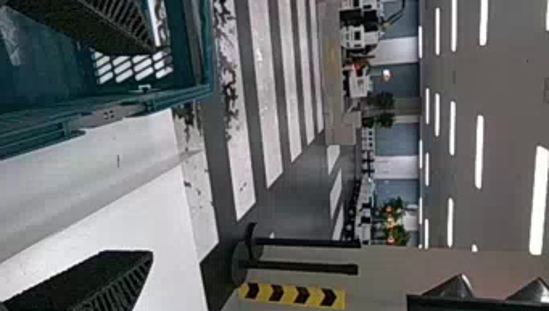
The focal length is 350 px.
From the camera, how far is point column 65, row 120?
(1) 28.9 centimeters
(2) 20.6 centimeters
2

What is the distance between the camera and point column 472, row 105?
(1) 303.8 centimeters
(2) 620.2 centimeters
2

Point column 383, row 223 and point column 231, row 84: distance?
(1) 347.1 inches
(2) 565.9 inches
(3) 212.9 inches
1

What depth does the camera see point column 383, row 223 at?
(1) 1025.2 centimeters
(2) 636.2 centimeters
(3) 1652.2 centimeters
1

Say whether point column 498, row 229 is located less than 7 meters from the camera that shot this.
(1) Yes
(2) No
1

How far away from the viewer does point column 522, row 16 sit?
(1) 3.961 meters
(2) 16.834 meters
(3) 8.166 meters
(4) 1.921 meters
1

